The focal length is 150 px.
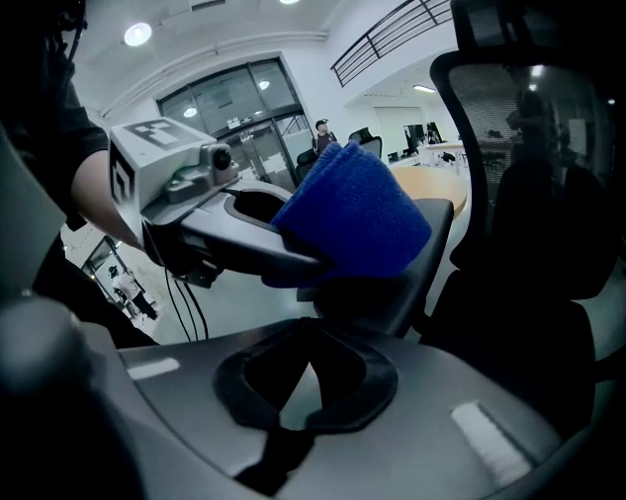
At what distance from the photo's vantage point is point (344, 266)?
0.11 meters

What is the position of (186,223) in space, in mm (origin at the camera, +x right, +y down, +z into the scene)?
(-97, -19, 93)

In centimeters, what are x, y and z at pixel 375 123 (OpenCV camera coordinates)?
(205.2, -413.4, 374.9)

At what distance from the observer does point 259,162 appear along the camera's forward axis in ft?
11.30

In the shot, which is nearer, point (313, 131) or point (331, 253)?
point (331, 253)

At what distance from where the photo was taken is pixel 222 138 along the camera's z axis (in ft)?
9.44

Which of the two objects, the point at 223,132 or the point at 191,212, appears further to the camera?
the point at 223,132

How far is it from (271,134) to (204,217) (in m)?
4.49

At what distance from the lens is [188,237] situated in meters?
0.10

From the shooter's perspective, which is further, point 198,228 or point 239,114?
point 239,114

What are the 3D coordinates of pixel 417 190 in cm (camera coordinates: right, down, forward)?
(34.3, -19.3, 40.9)

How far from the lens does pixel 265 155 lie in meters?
3.42

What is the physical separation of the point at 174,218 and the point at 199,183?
1.45 inches

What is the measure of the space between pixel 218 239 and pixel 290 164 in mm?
4309

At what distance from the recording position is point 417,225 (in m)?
0.10

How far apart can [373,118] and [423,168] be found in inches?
199.86

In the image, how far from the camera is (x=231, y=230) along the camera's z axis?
0.10m

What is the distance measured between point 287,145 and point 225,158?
441.8 cm

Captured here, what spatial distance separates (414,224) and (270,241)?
110mm

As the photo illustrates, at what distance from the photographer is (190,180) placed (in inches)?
3.85

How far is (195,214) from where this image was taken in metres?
0.10
